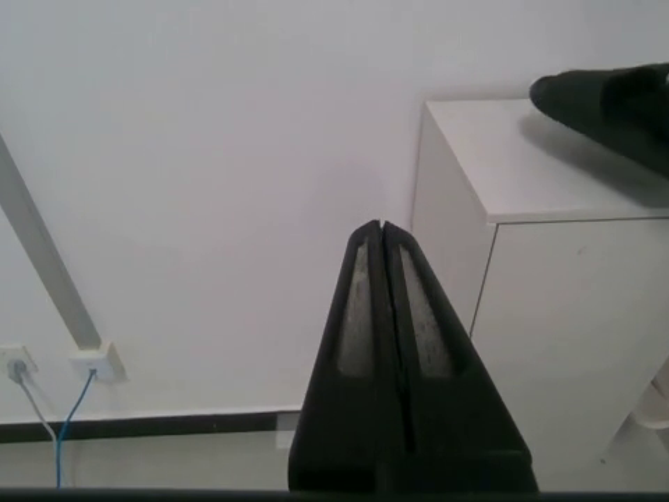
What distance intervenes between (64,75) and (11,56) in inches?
2.41

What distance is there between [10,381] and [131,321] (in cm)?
34.0

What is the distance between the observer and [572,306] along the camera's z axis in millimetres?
474

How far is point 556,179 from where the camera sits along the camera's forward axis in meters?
0.446

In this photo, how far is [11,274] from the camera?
30.86 inches

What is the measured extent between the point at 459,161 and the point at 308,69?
9.93 inches

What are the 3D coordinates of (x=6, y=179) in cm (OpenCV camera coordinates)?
(-47.4, -10.4, 66.8)

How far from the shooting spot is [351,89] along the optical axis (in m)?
0.624

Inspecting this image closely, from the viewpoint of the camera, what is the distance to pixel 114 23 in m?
0.564

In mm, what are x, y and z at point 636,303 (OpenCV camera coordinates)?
(325, 56, 482)

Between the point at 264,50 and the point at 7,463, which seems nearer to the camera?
the point at 264,50

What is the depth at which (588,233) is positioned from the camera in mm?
415

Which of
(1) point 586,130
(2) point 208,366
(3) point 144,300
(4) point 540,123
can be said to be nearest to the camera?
(1) point 586,130

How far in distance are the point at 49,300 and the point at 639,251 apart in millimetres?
889

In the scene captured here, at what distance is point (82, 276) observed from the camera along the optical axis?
795 mm

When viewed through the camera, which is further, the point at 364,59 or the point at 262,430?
the point at 262,430

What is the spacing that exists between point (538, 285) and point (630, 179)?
5.46 inches

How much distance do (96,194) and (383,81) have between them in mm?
458

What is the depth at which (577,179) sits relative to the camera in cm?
44.6

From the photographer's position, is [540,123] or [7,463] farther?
[7,463]

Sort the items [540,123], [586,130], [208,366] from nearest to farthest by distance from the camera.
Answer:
[586,130]
[540,123]
[208,366]

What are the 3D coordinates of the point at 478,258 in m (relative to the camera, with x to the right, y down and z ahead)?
(0.139, 0.008, 0.438)

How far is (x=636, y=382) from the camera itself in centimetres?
58.6
